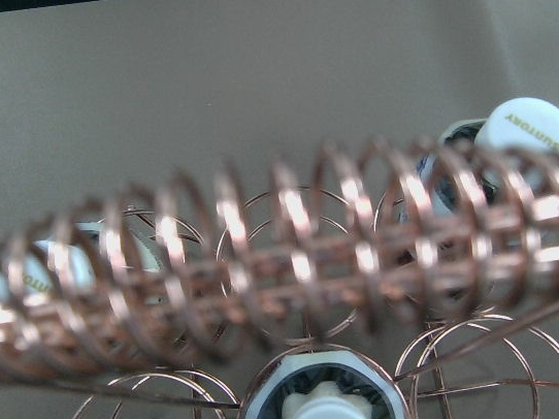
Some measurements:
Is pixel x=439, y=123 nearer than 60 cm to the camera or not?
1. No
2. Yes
2
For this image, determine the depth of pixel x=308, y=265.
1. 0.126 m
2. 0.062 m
1
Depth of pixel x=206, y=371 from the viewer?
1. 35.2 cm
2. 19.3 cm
1
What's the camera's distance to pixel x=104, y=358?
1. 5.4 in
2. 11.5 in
1
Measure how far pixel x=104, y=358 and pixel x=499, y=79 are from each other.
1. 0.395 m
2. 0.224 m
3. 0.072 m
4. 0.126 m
1
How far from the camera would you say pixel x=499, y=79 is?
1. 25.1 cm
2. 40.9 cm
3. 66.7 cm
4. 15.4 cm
2
